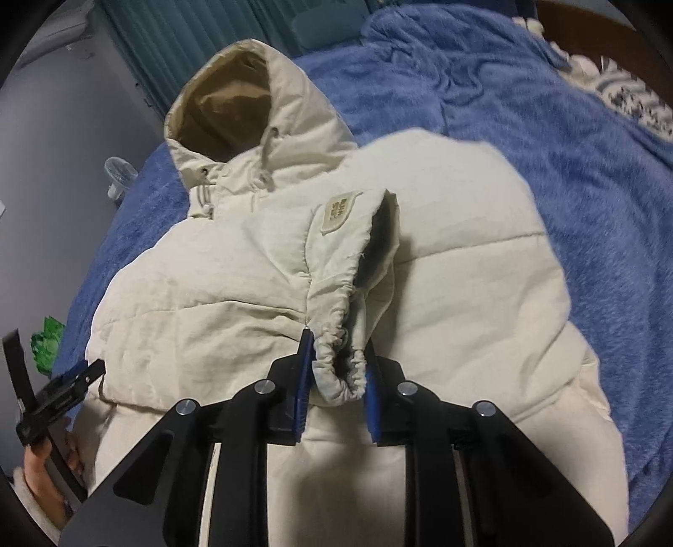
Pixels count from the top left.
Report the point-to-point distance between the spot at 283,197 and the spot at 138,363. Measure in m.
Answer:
approximately 0.217 m
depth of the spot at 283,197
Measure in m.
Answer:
approximately 0.262 m
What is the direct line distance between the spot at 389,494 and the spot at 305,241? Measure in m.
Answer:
approximately 0.146 m
